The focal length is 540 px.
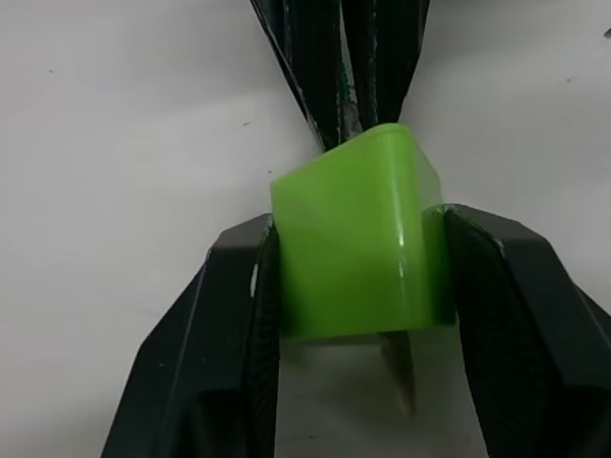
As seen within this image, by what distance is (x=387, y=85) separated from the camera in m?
0.082

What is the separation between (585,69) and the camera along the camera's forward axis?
108mm

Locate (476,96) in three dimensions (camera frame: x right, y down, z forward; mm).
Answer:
(34, -27, 105)

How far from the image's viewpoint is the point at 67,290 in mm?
96

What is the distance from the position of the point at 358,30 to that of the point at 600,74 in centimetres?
5.7

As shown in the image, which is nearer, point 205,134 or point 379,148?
point 379,148

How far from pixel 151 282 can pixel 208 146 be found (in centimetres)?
2.8

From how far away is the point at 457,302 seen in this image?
8.7 cm

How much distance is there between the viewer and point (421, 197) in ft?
0.261

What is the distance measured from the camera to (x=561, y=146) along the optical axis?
103 mm

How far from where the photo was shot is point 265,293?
0.249ft

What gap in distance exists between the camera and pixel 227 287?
0.070 meters

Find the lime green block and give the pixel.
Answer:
(354, 234)

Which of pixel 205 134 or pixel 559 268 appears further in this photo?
pixel 205 134

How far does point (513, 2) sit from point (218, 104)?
0.067 meters

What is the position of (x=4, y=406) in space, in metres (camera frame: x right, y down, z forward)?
(-0.050, 0.029, 0.091)

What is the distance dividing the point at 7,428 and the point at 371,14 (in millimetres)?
89
